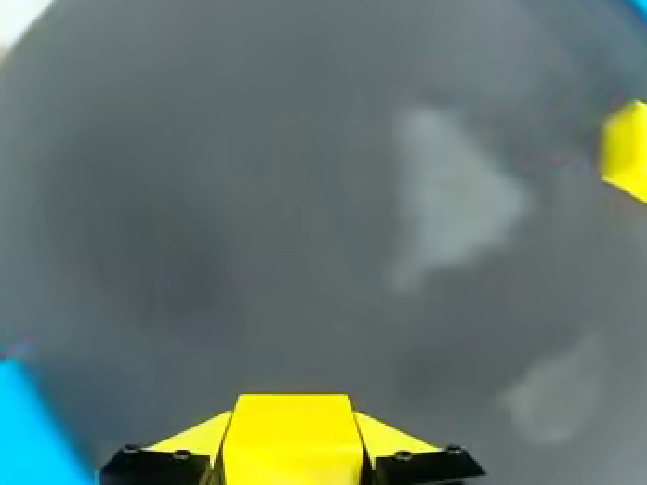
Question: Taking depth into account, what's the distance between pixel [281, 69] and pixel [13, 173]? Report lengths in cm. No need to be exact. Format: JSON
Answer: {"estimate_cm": 16}

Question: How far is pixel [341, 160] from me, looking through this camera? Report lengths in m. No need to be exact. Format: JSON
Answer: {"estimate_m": 0.16}

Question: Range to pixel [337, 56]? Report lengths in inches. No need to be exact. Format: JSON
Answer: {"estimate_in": 6}

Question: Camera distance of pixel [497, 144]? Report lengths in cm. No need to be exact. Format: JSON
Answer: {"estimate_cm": 15}

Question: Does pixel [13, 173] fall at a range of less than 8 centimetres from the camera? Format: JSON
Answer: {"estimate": false}

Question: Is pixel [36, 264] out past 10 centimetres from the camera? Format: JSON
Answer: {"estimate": true}

